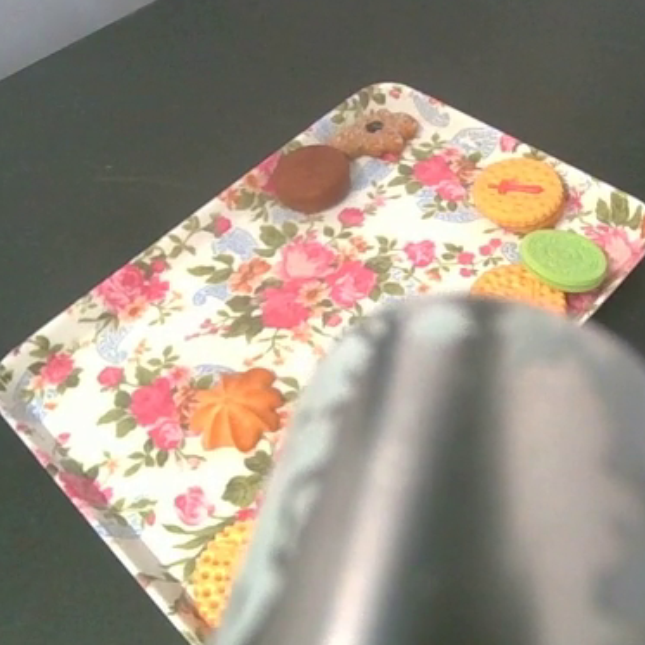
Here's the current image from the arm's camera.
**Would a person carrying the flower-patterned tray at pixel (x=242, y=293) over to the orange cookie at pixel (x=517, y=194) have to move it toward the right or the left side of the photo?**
Right

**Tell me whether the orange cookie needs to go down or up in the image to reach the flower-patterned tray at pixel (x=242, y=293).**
Down

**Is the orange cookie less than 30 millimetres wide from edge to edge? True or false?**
False

